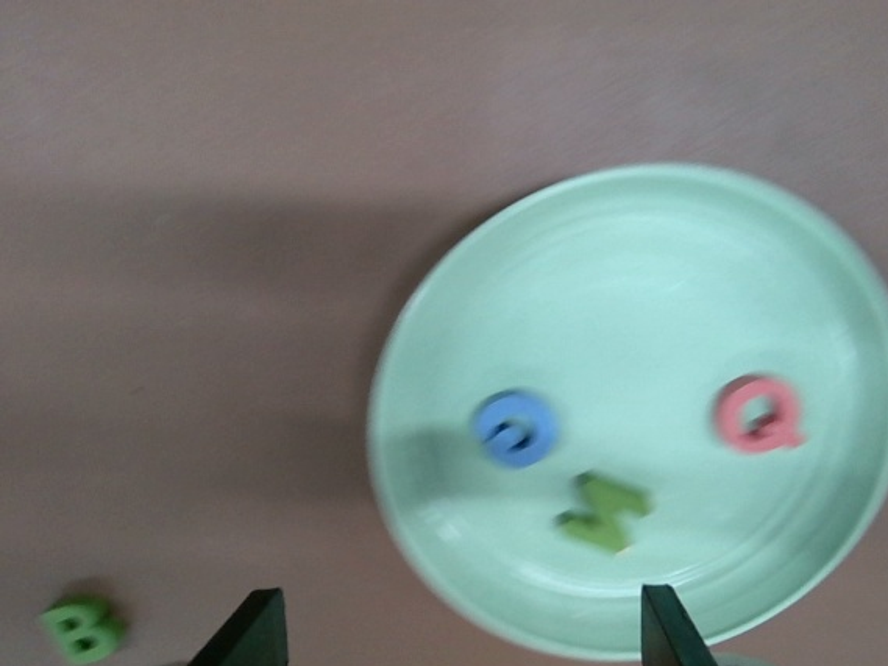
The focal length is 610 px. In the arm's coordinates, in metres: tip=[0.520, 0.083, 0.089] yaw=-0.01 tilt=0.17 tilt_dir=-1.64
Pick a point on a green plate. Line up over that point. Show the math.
Green plate: pixel (629, 289)
Where the gripper would land: (476, 460)
Offset right in the image ≈ 0.059 m
Offset up in the image ≈ 0.071 m
Image right, in the arm's axes = (cos(yaw), sin(yaw)) = (cos(-0.01), sin(-0.01)) = (1.000, -0.010)
Image up, in the arm's axes = (-sin(yaw), cos(yaw)) = (0.010, 1.000)
Move = offset right × image right + offset up × image up = 0.059 × (1.000, -0.010) + 0.071 × (0.010, 1.000) = (0.060, 0.070) m
Goal = tip + move = (0.520, 0.083) + (0.060, 0.070) = (0.580, 0.153) m
Distance to move = √(0.060² + 0.070²) = 0.092 m
Lined up already (within 0.02 m)? 0.092 ≥ 0.02, so no
